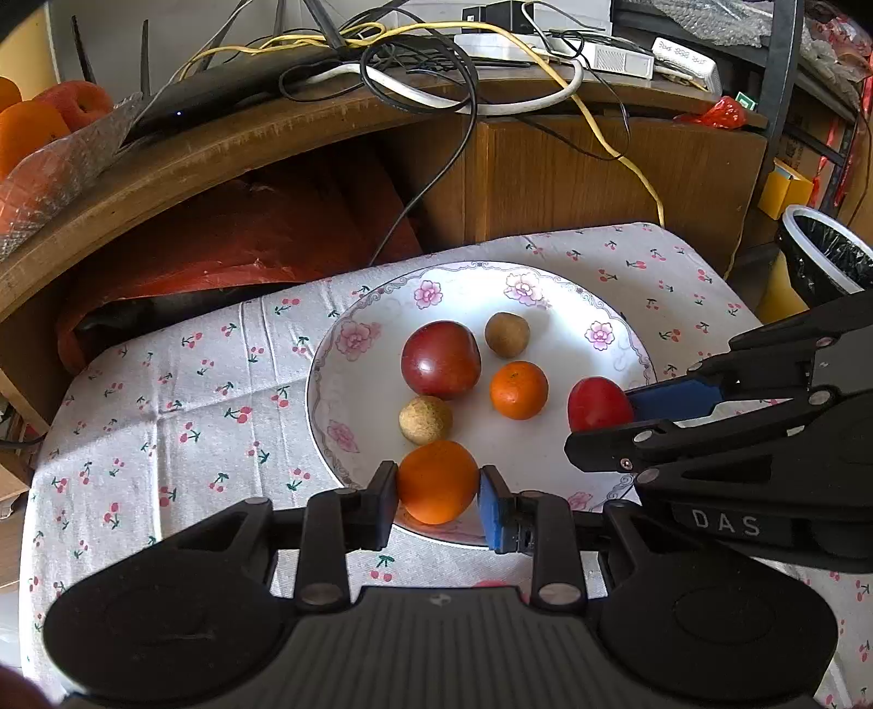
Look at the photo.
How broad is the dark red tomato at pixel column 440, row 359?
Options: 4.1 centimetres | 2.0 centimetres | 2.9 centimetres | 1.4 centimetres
4.1 centimetres
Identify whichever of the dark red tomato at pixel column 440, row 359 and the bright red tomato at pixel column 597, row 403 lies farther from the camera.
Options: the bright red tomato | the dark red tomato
the dark red tomato
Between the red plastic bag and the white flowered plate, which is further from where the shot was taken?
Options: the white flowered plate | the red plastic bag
the red plastic bag
